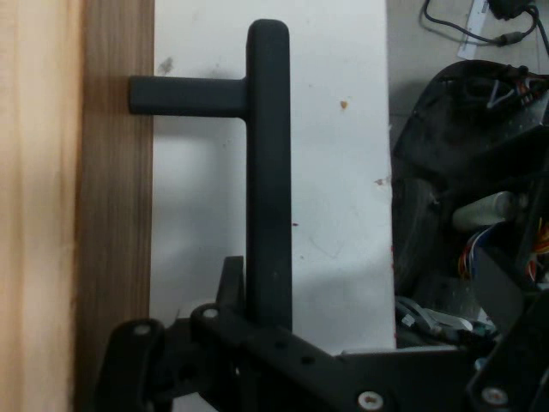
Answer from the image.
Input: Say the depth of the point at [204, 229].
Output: 23.7 centimeters
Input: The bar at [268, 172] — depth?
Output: 17.1 centimeters
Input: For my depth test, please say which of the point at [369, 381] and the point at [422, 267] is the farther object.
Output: The point at [422, 267]
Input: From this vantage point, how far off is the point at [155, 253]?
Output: 23.5 centimeters
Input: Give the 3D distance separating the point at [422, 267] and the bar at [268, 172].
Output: 51.0 centimeters
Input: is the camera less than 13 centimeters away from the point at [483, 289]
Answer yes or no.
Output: No
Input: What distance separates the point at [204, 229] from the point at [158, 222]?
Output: 2.1 centimeters
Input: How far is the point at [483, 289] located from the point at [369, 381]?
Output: 9.7 centimeters
